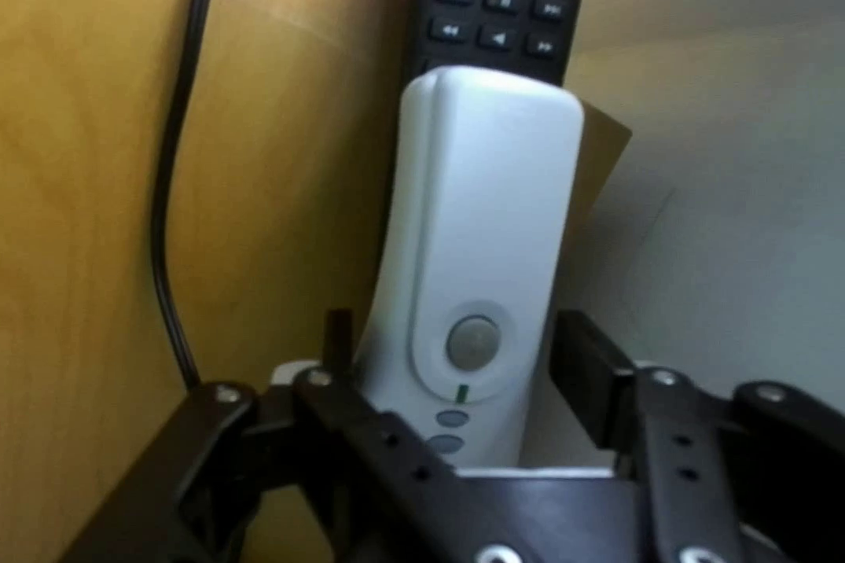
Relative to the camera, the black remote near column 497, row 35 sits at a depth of 16 cm.
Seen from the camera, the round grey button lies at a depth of 15 cm.
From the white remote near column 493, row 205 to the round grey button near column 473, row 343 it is 4 cm.
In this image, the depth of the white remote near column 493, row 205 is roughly 15 cm.
